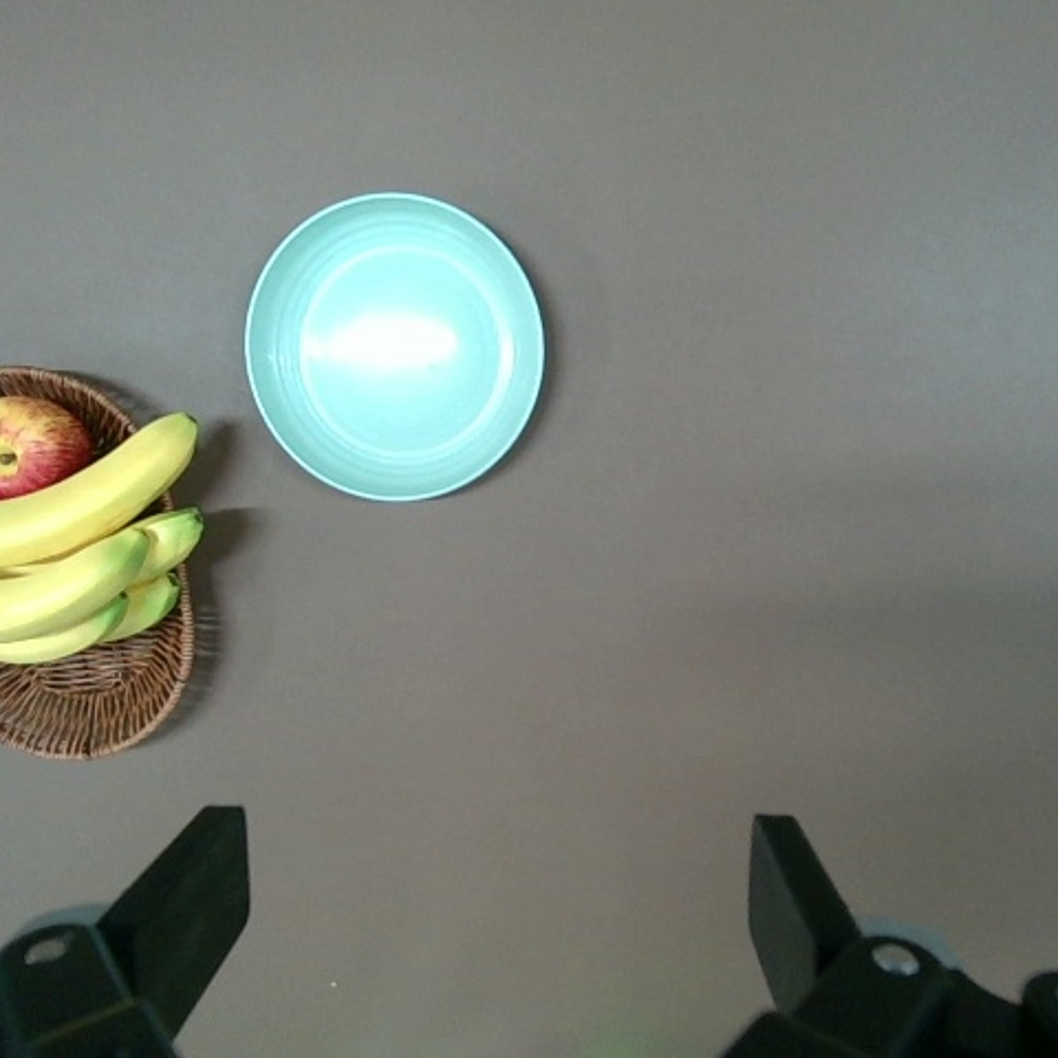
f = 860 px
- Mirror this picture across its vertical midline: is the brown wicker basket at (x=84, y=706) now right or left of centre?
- right
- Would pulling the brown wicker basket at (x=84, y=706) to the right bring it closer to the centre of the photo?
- yes
